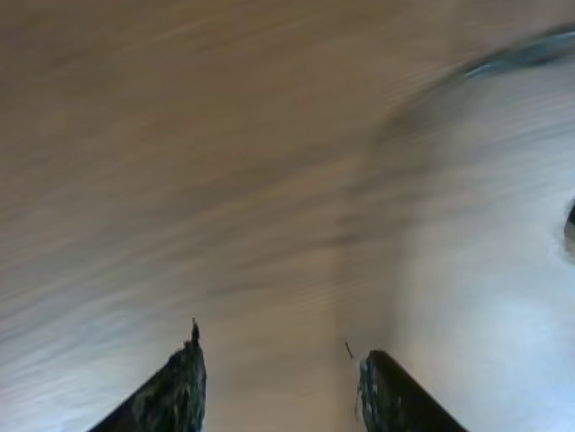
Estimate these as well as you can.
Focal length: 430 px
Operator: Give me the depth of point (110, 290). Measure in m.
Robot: 0.191
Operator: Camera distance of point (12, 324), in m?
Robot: 0.192
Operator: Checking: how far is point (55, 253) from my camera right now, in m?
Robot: 0.184
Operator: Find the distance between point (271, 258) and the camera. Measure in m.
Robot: 0.192
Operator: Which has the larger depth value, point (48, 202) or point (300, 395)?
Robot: point (300, 395)
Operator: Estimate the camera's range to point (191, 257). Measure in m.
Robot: 0.189
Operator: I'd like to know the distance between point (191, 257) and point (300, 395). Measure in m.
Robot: 0.091
